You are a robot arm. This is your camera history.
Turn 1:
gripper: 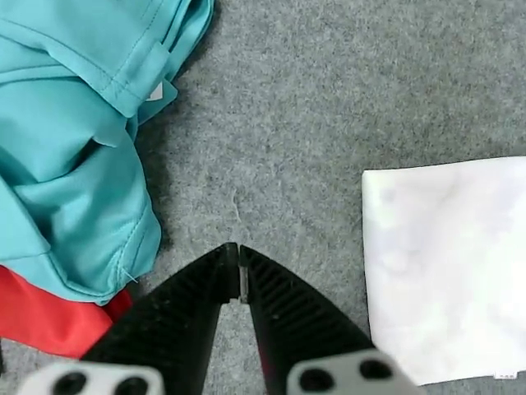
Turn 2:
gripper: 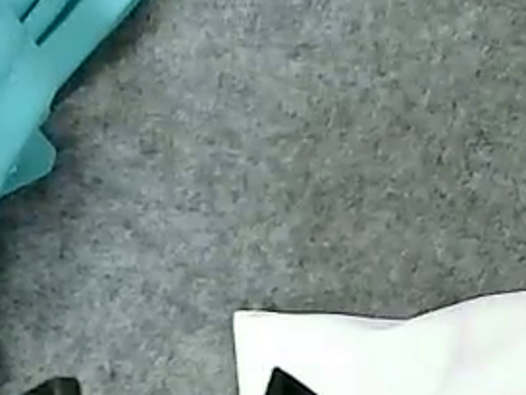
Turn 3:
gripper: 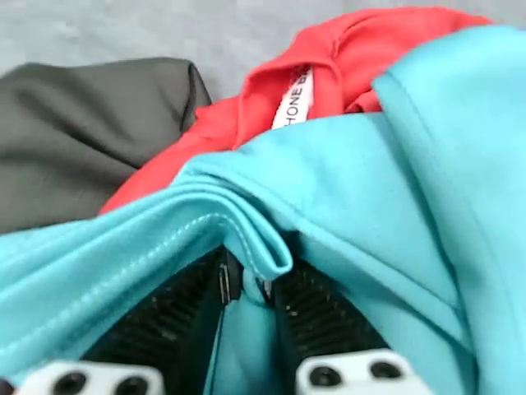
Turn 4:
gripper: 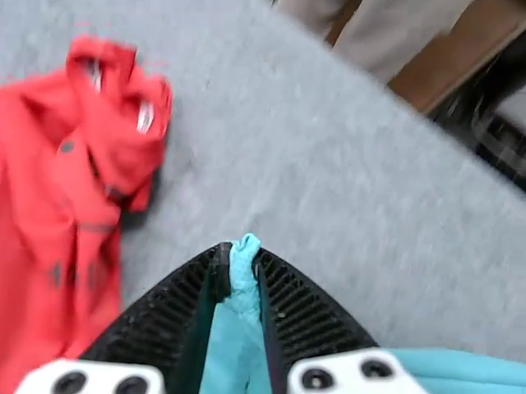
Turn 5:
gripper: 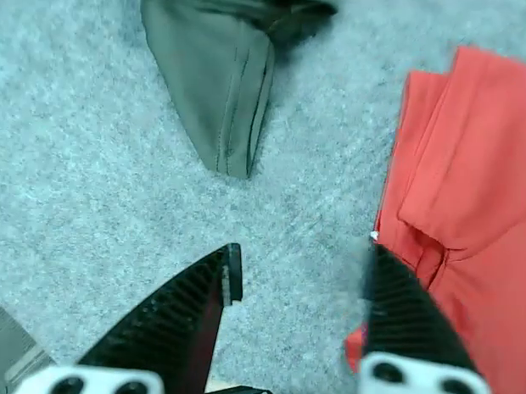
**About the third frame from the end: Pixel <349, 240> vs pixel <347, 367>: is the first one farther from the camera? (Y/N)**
Y.

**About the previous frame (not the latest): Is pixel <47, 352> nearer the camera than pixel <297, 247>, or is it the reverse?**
Pixel <47, 352>.

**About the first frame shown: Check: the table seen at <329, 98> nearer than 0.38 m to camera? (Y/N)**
Y.

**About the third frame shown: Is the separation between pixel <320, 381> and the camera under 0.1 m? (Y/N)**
Y.

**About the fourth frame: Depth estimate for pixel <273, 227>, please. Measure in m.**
Approximately 0.282 m.

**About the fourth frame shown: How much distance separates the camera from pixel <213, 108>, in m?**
Approximately 0.319 m.

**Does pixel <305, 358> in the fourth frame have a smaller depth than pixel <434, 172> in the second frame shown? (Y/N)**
Y.

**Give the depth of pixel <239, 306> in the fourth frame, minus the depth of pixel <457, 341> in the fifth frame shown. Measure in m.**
0.035 m.

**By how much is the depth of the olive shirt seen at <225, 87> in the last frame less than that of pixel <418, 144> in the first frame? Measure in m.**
0.046 m.

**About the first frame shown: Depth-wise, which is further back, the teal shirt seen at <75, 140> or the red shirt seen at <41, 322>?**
The red shirt.

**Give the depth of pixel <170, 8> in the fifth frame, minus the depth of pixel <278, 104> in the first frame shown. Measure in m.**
-0.034 m.

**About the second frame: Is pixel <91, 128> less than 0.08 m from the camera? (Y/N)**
N.

